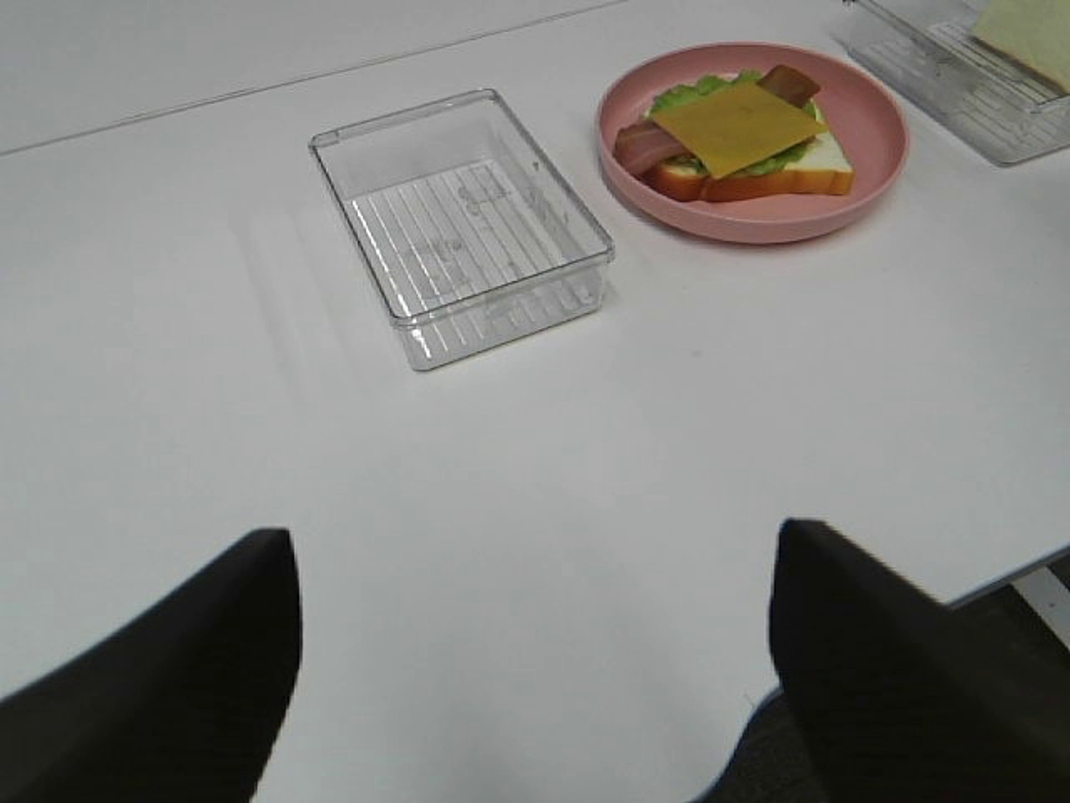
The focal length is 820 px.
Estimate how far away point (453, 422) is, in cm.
44.9
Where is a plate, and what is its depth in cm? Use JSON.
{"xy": [863, 116], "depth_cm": 58.7}
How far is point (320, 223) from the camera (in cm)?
56.3
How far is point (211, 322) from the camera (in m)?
0.505
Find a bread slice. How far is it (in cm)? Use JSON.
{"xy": [823, 171], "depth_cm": 54.3}
